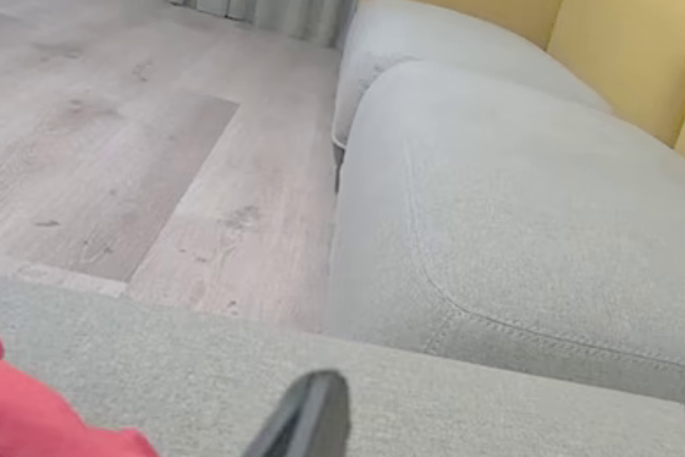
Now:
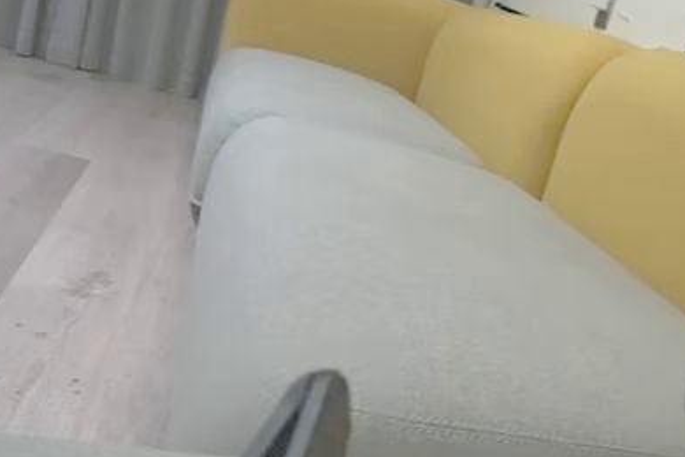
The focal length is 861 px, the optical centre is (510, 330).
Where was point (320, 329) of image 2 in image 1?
[477, 251]
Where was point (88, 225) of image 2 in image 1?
[239, 163]
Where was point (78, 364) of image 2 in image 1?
[234, 288]
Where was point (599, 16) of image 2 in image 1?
out of view
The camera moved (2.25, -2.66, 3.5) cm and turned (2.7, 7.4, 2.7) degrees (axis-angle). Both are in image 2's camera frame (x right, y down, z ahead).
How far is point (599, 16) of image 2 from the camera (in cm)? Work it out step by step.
Match in image 1: out of view, so can't triangulate
Depth by eye ≈ 234.2 cm
